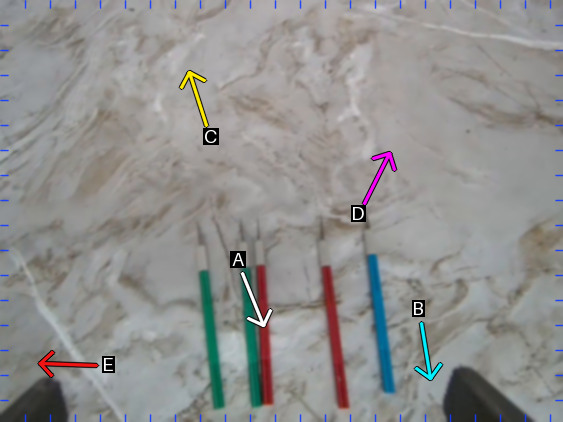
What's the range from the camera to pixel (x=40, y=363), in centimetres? Somewhere near 28.6 cm.
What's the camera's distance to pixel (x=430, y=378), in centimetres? I'd say 29.4 cm.
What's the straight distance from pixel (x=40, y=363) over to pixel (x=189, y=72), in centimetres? It comes to 28.7 cm.
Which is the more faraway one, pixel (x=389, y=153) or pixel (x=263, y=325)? That's pixel (x=389, y=153).
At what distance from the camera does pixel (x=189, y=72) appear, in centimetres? Close to 40.0 cm.
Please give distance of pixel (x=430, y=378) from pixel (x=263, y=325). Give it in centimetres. approx 12.4 cm
